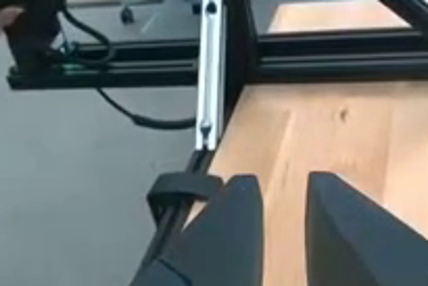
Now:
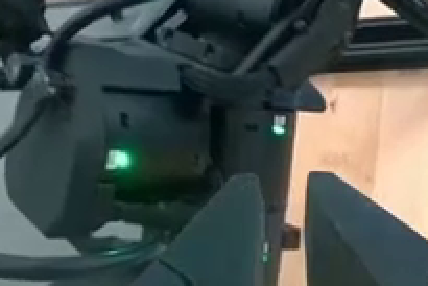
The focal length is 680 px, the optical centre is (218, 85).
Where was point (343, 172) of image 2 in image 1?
[347, 176]
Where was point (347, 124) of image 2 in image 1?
[357, 134]
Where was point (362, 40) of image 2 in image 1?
[374, 50]
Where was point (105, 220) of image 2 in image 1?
moved
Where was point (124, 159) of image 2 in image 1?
moved
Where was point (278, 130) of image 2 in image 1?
moved
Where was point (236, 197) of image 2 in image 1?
on the gripper
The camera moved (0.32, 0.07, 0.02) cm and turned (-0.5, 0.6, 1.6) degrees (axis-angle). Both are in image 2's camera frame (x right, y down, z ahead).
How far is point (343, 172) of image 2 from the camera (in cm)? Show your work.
Same point in image 1: (347, 176)
Lens distortion: small
Without the rotation = (347, 176) rotated by (0.5, -0.6, -1.6) degrees = (342, 166)
Parallax in y = 166 - 172 = -6 px, too small to triangulate
Depth ≈ 53.7 cm
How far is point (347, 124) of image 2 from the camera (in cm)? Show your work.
Same point in image 1: (357, 134)
Lens distortion: small
Without the rotation = (357, 134) rotated by (0.5, -0.6, -1.6) degrees = (351, 124)
Parallax in x = 351 - 347 = 4 px, too small to triangulate
Depth ≈ 58.9 cm
